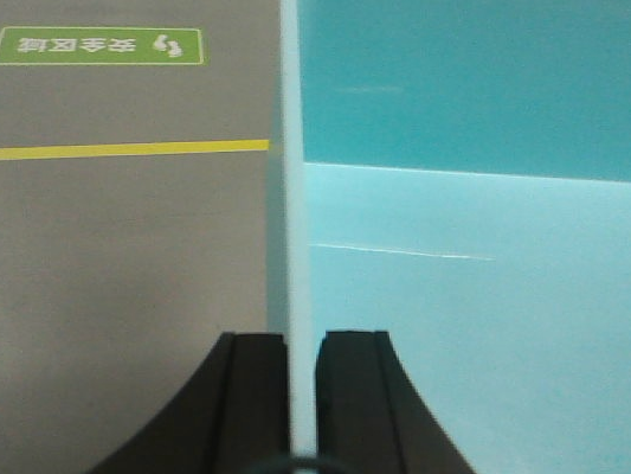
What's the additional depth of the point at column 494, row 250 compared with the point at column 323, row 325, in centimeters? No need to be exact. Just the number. 4
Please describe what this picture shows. The picture shows two dark gripper fingers on either side of the edge of what appears to be a pale aqua-blue bin, with a grey floor, a yellow line and a green sign to the left.
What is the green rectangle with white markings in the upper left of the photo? It is a sign on the floor bearing Chinese characters and a footprint symbol.
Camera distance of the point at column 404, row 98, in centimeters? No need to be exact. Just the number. 23
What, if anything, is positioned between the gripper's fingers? The thin edge of a pale aqua-blue object, which appears to be a bin, lies between the fingers.
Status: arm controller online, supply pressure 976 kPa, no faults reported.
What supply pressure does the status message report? The reported supply pressure is 976 kPa.
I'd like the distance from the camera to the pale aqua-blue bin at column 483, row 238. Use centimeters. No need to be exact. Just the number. 26
